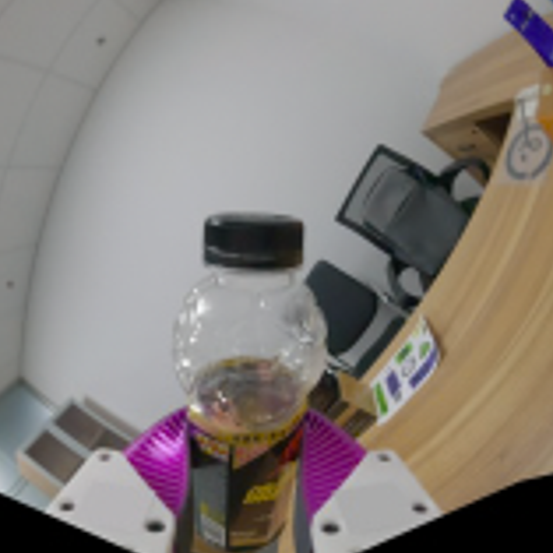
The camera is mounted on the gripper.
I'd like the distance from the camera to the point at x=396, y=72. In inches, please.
about 55.8 inches
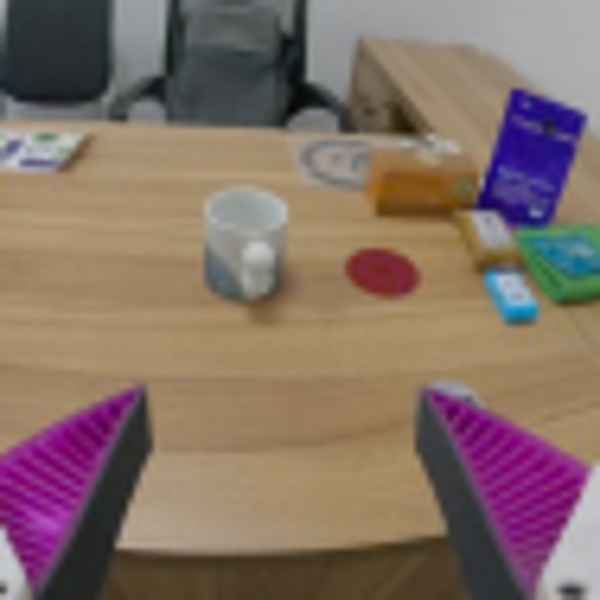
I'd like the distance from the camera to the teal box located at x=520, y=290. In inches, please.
about 25.5 inches
